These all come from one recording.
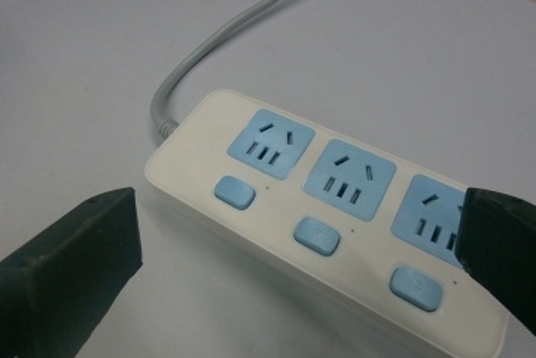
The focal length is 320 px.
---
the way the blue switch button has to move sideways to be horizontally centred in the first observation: left.
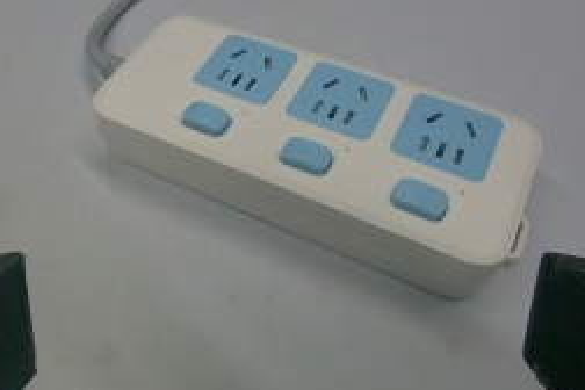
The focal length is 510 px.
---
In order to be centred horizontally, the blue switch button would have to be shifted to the left.
